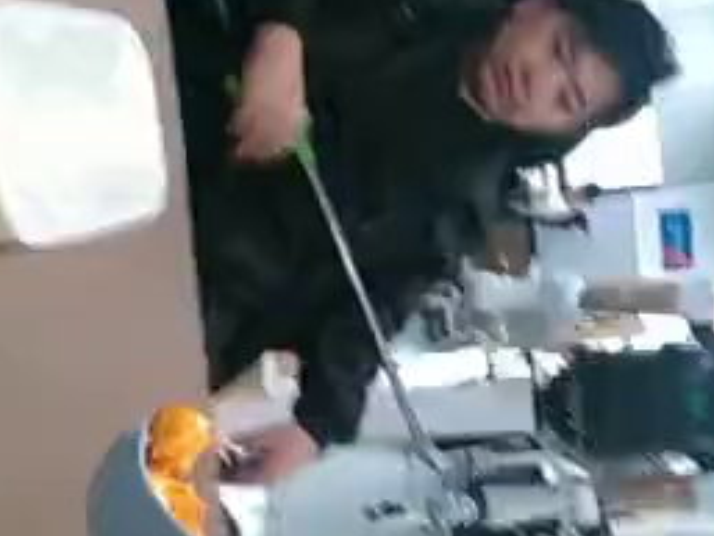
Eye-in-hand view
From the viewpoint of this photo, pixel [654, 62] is 1.42 m away.
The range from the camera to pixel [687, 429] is 2.30 m.
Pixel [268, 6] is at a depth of 1.44 m.
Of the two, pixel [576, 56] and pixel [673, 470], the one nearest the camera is pixel [576, 56].
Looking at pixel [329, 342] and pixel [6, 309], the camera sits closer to pixel [6, 309].
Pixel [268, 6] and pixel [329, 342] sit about 0.48 m from each other.
